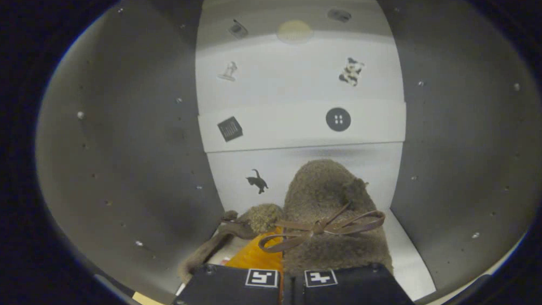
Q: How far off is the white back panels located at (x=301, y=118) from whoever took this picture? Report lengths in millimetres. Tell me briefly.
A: Somewhere near 263 millimeters.
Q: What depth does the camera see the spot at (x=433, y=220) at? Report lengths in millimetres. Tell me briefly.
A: Maybe 146 millimeters.
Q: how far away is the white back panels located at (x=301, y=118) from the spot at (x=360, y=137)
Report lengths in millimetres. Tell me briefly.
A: Close to 100 millimeters.
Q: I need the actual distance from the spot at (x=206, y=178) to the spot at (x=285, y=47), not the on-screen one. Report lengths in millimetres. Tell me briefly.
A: Somewhere around 294 millimeters.
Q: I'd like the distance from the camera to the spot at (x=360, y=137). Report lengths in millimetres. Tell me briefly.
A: It's about 253 millimeters away.
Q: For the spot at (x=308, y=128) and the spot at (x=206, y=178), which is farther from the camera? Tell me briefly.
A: The spot at (x=206, y=178), it's more distant.
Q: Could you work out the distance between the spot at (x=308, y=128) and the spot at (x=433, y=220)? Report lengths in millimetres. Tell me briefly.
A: Just about 253 millimeters.
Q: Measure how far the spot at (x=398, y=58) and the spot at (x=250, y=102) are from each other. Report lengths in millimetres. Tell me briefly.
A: Close to 272 millimeters.
